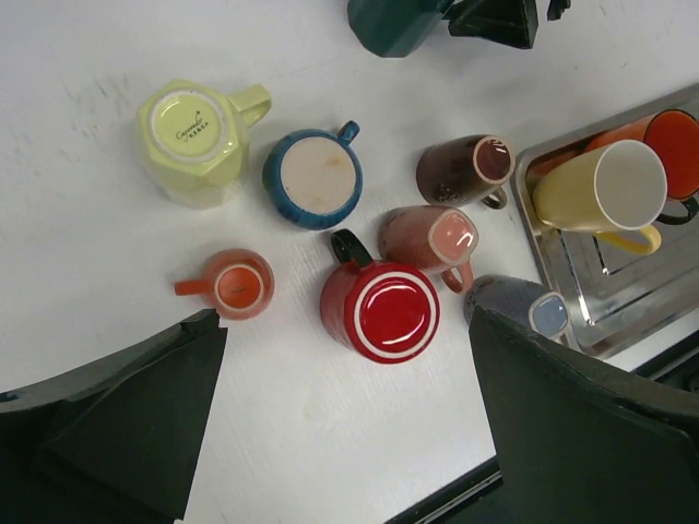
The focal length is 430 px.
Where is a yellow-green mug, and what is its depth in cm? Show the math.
Pixel: (609, 190)
Opposite edges: (592, 232), (622, 140)
Span in the image = √((622 − 592)² + (232 − 140)²) = 97 px
True span ≈ 8.6 cm
Depth = focal length × true span ÷ span in the image = 430 × 8.6 ÷ 97 = 38.1 cm
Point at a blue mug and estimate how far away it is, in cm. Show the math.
Pixel: (311, 174)
Opposite edges: (309, 128), (316, 230)
Span in the image = √((316 − 309)² + (230 − 128)²) = 102 px
True span ≈ 8.2 cm
Depth = focal length × true span ÷ span in the image = 430 × 8.2 ÷ 102 = 34.6 cm
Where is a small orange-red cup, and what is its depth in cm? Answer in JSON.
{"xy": [236, 283], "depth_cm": 33.7}
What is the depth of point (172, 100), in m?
0.269
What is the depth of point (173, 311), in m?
0.375
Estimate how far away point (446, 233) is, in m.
0.348
